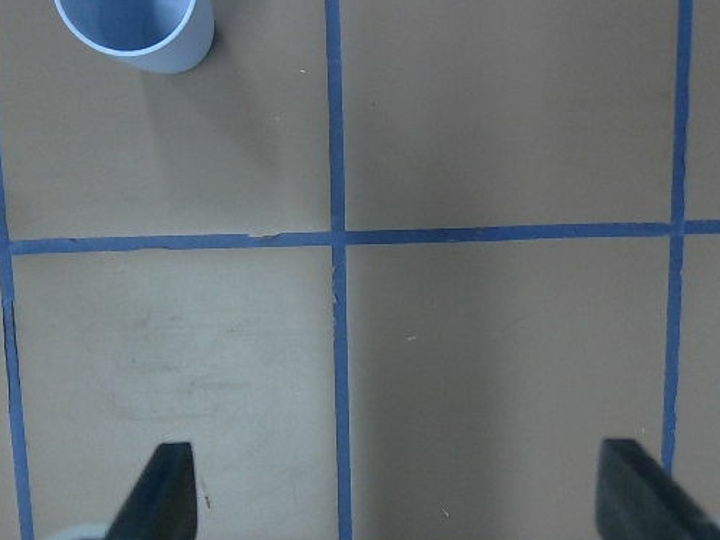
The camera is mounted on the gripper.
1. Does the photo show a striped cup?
no
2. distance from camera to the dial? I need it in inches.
no dial in view
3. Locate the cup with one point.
x=134, y=6
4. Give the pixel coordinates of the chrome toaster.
not in view
